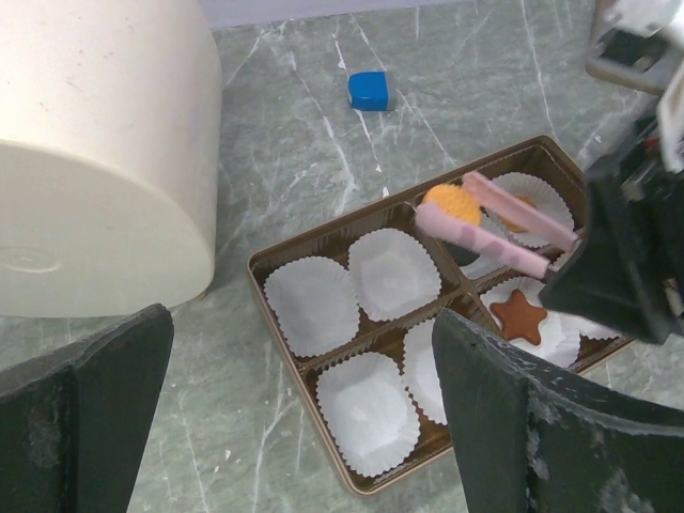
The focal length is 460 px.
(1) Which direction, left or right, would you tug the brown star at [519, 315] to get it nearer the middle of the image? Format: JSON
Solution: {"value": "left"}
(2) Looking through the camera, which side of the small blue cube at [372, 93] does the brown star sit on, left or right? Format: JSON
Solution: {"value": "right"}
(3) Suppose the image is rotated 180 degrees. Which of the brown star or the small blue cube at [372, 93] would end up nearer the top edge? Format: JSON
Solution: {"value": "the brown star"}
